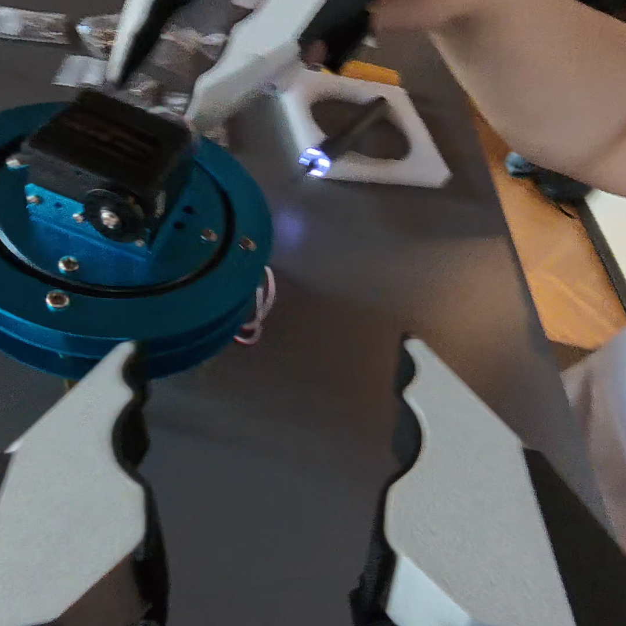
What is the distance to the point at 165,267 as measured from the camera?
0.16m

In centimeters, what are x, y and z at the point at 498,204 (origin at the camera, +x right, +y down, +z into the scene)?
(14.9, -8.3, 41.5)

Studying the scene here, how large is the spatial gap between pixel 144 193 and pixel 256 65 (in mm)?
96

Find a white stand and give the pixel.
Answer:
[362,137]

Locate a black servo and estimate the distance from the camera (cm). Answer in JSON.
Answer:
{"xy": [108, 151], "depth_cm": 14.9}

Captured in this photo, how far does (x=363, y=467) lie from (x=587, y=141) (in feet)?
0.93

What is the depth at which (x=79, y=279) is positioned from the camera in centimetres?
14.7

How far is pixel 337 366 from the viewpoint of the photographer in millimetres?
258

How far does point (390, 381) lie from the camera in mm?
265

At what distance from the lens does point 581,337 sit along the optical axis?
2395 millimetres

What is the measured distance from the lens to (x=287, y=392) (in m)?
0.24

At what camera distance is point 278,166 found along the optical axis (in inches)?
13.88

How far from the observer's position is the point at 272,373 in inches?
9.51

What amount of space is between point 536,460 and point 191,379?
0.17 m

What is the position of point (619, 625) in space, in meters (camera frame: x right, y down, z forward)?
(0.040, 0.041, 0.059)
